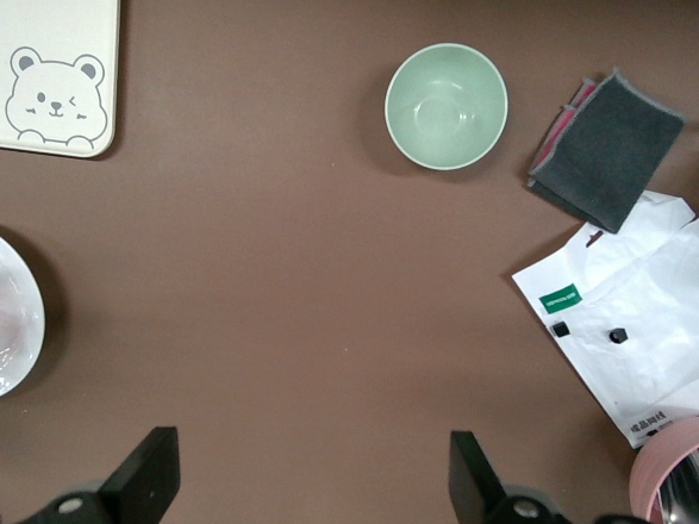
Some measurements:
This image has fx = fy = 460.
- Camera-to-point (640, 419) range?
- 53.9 centimetres.
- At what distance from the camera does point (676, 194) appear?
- 51.2 centimetres.
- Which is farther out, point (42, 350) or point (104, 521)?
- Point (42, 350).
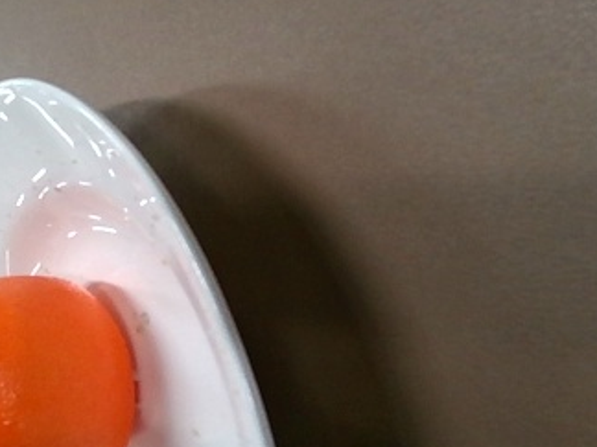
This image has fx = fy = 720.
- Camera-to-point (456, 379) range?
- 14.7 centimetres.
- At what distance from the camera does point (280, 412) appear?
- 18.5 centimetres.
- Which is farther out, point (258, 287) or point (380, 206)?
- Point (258, 287).
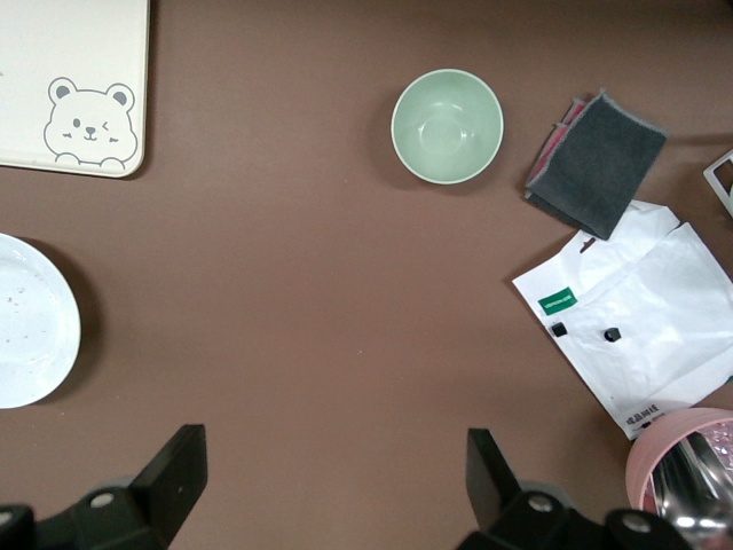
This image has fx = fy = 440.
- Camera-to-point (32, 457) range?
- 60.1 centimetres.
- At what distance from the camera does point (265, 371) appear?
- 57.5 centimetres.
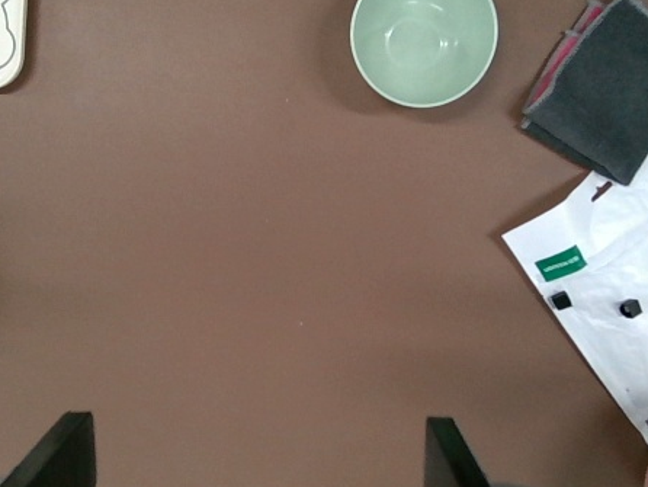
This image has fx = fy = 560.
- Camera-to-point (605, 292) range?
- 54.4 centimetres.
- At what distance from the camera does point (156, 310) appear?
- 55.2 centimetres.
